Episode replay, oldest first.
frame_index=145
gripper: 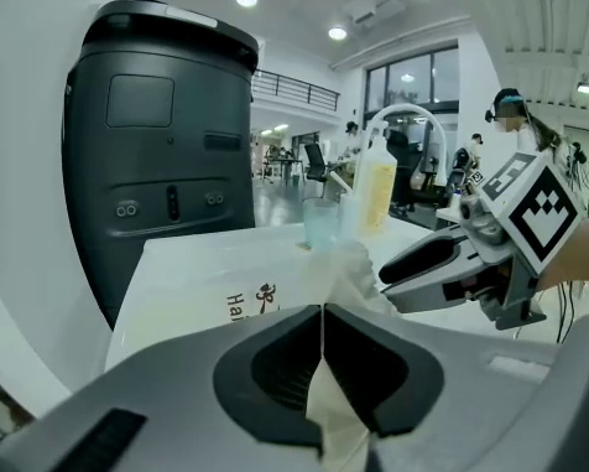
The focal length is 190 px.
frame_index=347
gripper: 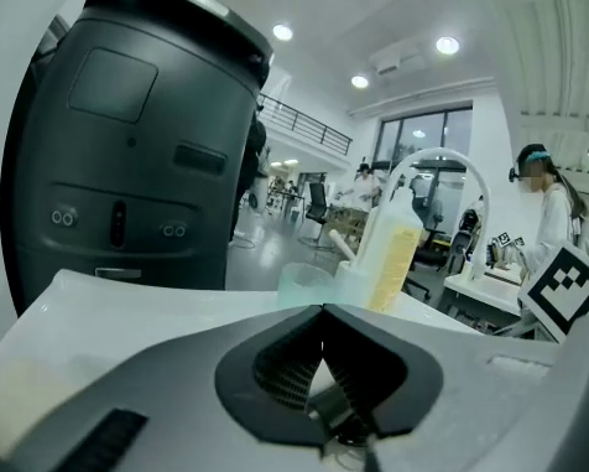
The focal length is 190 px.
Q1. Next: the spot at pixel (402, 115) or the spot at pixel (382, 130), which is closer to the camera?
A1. spot at pixel (402, 115)

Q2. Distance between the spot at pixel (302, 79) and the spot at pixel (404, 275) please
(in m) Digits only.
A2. 6.5

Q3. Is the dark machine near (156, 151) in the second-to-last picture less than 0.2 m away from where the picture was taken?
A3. nope

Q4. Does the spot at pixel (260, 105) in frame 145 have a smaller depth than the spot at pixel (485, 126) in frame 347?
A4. nope

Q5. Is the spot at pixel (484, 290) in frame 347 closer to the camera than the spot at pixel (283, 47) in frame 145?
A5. yep

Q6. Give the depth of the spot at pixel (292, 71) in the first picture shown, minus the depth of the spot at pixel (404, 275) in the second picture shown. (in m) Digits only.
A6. 4.1

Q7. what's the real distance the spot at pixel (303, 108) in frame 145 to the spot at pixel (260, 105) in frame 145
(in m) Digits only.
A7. 1.4

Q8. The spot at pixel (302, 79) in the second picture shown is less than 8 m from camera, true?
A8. yep

